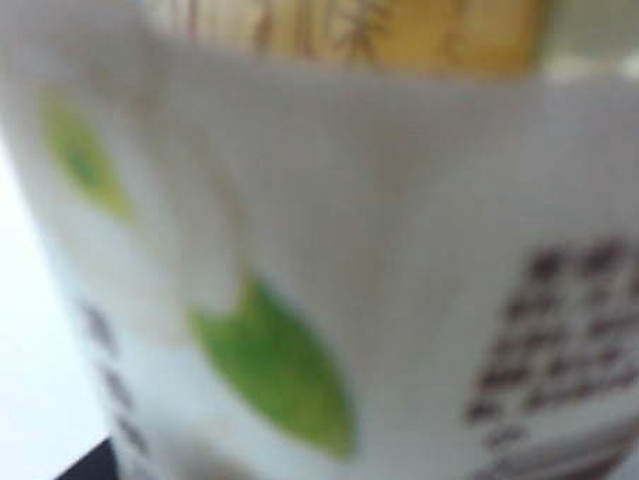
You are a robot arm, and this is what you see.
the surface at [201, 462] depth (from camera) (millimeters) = 99
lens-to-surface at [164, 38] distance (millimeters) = 136
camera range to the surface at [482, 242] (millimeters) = 114
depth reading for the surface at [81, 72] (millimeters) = 151
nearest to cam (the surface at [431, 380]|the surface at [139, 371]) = surface at [431, 380]
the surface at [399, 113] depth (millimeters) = 120
